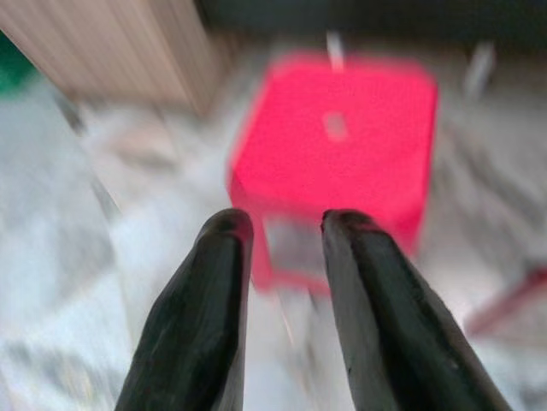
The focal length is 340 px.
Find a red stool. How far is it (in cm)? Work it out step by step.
Pixel: (338, 139)
Opposite edges: (231, 166), (427, 185)
Size in the image = √((427 - 231)² + (185 - 166)²) = 197 px
Actual size ≈ 25.3 cm
Distance from the camera = focal length × actual size / size in the image = 340 × 25.3 / 197 = 43.7 cm
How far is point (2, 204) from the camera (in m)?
1.11
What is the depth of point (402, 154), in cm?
43.6
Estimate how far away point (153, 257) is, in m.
0.93
